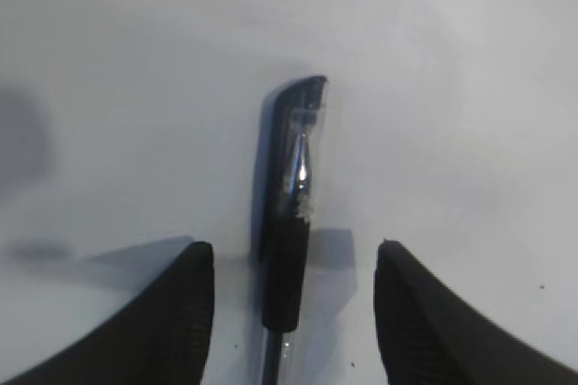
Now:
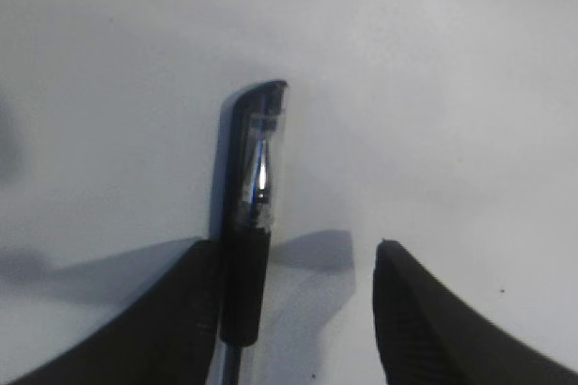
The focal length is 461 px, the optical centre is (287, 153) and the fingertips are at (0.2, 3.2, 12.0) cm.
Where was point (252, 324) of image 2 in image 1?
[293, 311]
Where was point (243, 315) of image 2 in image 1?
[284, 301]
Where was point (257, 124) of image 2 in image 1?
[298, 118]
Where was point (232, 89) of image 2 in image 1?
[274, 86]
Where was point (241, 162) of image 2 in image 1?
[282, 156]
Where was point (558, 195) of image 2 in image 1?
out of view
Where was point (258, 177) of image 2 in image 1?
[299, 168]
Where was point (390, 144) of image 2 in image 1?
[420, 142]
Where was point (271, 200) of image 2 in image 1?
[310, 191]
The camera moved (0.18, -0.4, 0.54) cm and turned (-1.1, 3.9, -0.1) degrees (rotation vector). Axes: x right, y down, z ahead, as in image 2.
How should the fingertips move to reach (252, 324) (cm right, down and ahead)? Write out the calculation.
Same point in image 1: (293, 311)
Lens distortion: small
With the camera's turn undone = (293, 311) rotated by (1.1, -3.9, 0.1) degrees = (261, 301)
Shift in y = 301 - 324 = -23 px
Pixels from centre = 301 - 153 = 148 px
Depth = (focal length * move down - pixels from centre * move ahead) / shift = (461 * (-0.4) - 148 * 0.54) / (-23) = (-184.4 - 79.92) / (-23) = -264.32 / (-23) = 11.5 cm
Right of the camera = (x - centre x) * depth / focal length = (252 - 287) * 11.5 / 461 = -0.9 cm
Down from the camera = (y - centre y) * depth / focal length = (324 - 153) * 11.5 / 461 = 4.3 cm
From the fingertips = (right, down, depth) - fingertips = (-0.9, 4.3, 11.5) - (0.2, 3.2, 12.0) = (-1.1, 1.1, -0.5) cm
Would the fingertips close on that exact spot? yes
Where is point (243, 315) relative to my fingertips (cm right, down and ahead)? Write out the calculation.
Same point in image 1: (284, 301)
Lens distortion: small
With the camera's turn undone = (284, 301) rotated by (1.1, -3.9, 0.1) degrees = (252, 292)
Shift in y = 292 - 315 = -23 px
Pixels from centre = 292 - 153 = 139 px
Depth = (focal length * move down - pixels from centre * move ahead) / shift = (461 * (-0.4) - 139 * 0.54) / (-23) = (-184.4 - 75.06) / (-23) = -259.46 / (-23) = 11.3 cm
Right of the camera = (x - centre x) * depth / focal length = (243 - 287) * 11.3 / 461 = -1.1 cm
Down from the camera = (y - centre y) * depth / focal length = (315 - 153) * 11.3 / 461 = 4.0 cm
From the fingertips = (right, down, depth) - fingertips = (-1.1, 4.0, 11.3) - (0.2, 3.2, 12.0) = (-1.3, 0.8, -0.7) cm
Would the fingertips close on that exact spot? yes
